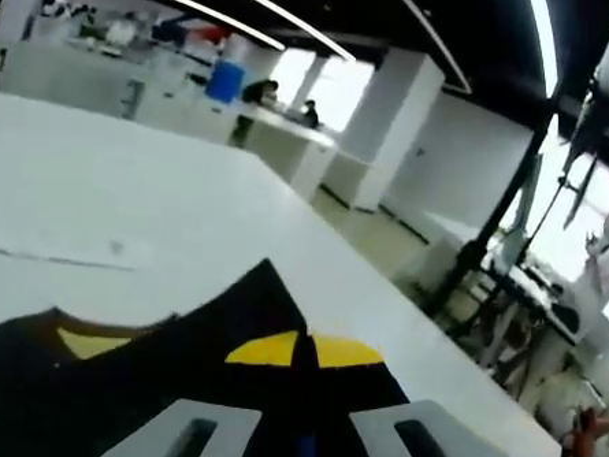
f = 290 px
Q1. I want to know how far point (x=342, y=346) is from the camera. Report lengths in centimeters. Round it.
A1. 10 centimeters.

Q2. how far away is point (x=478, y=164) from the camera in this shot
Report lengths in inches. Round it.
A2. 155 inches.

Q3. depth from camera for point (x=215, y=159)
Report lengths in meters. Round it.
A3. 0.75 meters.

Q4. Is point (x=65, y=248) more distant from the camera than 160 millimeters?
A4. Yes.

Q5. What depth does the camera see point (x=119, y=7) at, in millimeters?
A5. 3720 millimeters.

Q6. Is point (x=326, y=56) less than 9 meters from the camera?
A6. Yes.

